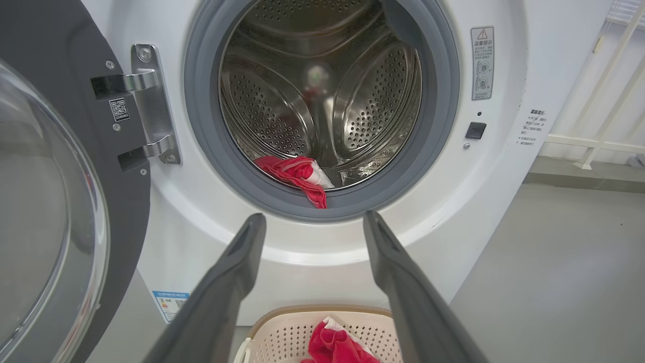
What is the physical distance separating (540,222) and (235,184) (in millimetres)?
1205

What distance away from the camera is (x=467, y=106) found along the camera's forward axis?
290 mm

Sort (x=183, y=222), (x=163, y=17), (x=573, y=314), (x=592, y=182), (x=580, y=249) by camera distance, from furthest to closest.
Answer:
(x=592, y=182), (x=580, y=249), (x=573, y=314), (x=183, y=222), (x=163, y=17)

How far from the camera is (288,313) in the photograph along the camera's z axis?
0.42m

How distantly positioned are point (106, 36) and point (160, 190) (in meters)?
0.17

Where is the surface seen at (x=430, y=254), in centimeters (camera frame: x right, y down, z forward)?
(17.4, 9.7, 39.4)

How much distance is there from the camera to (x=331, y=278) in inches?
17.30

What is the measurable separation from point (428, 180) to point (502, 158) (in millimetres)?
92

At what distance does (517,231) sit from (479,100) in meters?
0.87

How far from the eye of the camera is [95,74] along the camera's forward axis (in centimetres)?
20.1

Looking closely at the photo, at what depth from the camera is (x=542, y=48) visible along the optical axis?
23.4 cm

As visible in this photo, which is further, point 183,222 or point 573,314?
point 573,314

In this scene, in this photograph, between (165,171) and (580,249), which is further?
(580,249)

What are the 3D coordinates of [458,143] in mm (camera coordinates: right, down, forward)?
(177, -66, 317)

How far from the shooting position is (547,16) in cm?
21.8

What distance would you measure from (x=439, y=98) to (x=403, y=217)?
0.17 meters

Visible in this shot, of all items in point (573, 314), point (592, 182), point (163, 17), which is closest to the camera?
point (163, 17)

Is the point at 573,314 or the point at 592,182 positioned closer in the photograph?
the point at 573,314

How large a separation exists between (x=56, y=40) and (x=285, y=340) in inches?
19.07

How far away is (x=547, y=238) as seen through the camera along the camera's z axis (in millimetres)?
896

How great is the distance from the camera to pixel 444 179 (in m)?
0.35

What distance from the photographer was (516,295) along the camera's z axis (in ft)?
2.17

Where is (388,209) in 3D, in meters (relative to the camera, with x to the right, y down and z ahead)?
(0.100, 0.023, 0.374)
